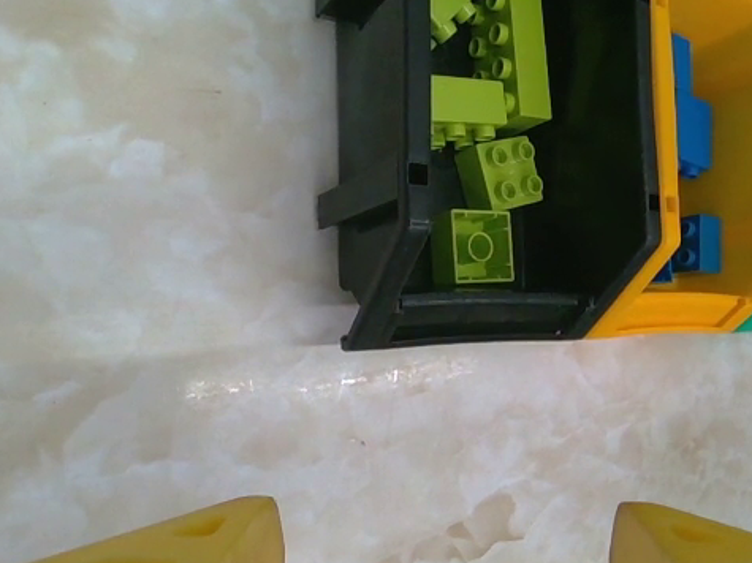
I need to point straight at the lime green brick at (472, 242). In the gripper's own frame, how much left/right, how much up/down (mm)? The gripper should go 11mm right and 26mm down.
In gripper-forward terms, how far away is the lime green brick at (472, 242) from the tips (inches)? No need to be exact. That'd be 8in.
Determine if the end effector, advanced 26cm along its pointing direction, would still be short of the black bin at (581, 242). nope
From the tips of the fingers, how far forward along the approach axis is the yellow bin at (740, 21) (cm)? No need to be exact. 29cm more.
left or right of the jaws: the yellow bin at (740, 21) Right, no doubt.
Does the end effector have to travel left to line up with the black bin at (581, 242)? nope
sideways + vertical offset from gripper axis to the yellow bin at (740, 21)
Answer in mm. Go 153mm right and 63mm up.
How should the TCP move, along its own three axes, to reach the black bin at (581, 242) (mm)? Move 61mm right, 27mm down and 197mm forward.
